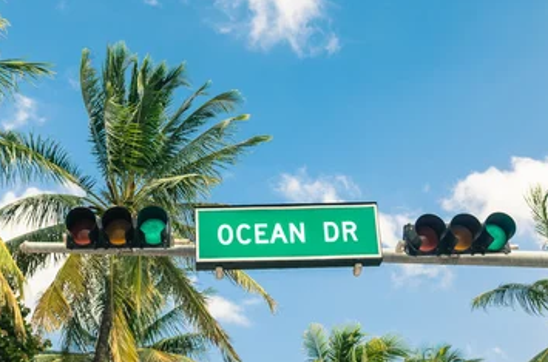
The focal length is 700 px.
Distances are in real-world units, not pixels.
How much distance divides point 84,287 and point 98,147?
3.62 m

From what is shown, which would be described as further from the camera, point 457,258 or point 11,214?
point 11,214

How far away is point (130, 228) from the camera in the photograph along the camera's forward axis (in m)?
5.45

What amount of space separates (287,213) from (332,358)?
16.6m

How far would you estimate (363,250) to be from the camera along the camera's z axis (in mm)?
5713

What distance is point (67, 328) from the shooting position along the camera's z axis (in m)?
19.7

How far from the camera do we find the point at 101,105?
1742 centimetres

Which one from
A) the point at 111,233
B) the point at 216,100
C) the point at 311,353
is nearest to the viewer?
the point at 111,233

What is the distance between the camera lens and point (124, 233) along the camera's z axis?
5.45 m

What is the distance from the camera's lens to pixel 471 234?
18.8ft

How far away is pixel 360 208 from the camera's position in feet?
19.3

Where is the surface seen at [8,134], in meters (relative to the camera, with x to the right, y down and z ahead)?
(-5.68, -0.99, 14.70)

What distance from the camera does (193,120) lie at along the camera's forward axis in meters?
18.1

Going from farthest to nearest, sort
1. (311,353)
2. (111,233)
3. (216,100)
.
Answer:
(311,353)
(216,100)
(111,233)

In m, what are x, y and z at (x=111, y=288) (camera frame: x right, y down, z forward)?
(-3.74, 2.49, 15.91)

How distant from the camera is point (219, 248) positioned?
5671 millimetres

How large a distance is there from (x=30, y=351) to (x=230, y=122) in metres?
7.49

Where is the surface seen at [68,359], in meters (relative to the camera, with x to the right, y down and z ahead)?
(-6.38, 5.57, 21.29)

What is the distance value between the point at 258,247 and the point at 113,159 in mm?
11206

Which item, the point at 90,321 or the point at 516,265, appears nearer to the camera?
the point at 516,265

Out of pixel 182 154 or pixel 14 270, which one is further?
pixel 182 154

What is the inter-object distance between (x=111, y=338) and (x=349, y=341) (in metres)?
8.45

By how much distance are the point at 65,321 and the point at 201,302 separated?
11.3ft
